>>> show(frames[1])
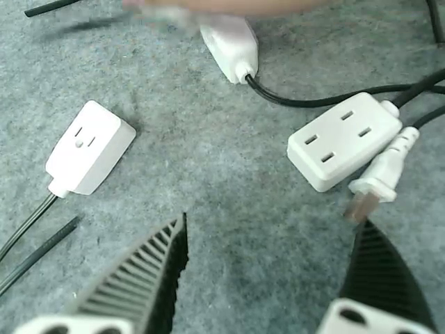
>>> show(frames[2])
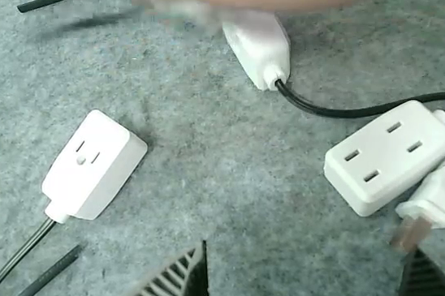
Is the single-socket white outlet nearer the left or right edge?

Left.

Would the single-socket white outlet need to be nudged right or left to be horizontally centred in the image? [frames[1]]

Right.

